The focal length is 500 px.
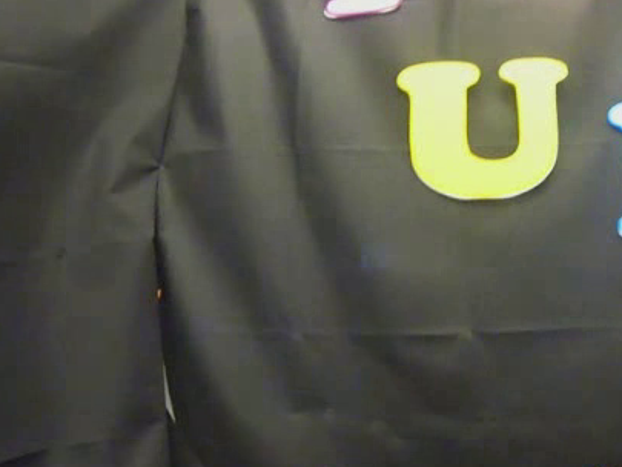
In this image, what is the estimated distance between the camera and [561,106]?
0.87 m

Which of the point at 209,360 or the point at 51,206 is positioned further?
the point at 209,360

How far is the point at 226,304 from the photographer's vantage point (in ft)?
3.10

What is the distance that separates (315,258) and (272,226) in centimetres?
10.9

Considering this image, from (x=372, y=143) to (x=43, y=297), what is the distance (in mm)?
693

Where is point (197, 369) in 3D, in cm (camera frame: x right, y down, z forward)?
(-23.0, 28.4, 92.0)

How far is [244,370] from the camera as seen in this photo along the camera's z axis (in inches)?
36.09

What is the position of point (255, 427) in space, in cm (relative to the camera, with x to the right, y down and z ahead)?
(-12.6, 41.2, 89.7)

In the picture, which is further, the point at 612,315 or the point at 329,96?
the point at 329,96

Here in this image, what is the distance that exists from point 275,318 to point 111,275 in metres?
0.33

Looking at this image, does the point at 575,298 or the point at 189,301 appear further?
the point at 189,301

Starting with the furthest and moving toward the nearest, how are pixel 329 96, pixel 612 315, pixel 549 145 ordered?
pixel 329 96 → pixel 549 145 → pixel 612 315

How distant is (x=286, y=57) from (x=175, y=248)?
1.662 feet

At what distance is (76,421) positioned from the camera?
2.475 feet

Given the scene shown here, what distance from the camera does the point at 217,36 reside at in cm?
106.7

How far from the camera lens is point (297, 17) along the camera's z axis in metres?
1.07

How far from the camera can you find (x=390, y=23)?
3.335ft

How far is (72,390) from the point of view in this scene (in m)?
0.77

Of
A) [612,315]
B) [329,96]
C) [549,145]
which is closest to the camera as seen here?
[612,315]

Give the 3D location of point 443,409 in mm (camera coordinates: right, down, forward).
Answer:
(231, 375, 857)

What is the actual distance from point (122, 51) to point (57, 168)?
0.33 metres

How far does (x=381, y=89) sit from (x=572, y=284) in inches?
23.10

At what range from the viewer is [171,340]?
93.6 centimetres
